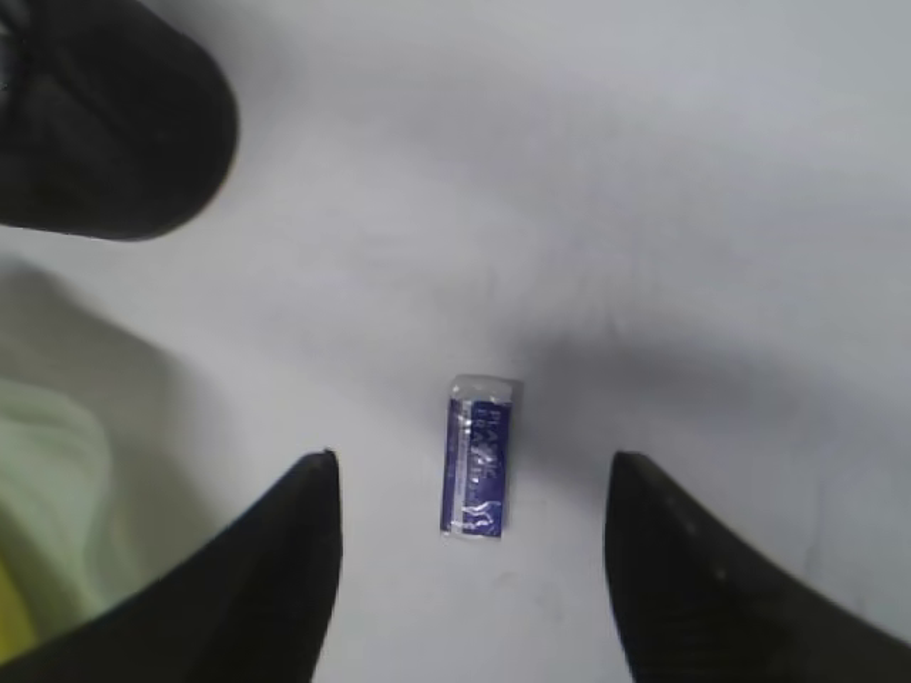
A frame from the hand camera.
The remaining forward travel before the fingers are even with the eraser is 10.2 centimeters.
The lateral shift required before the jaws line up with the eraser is 0.5 centimeters right.
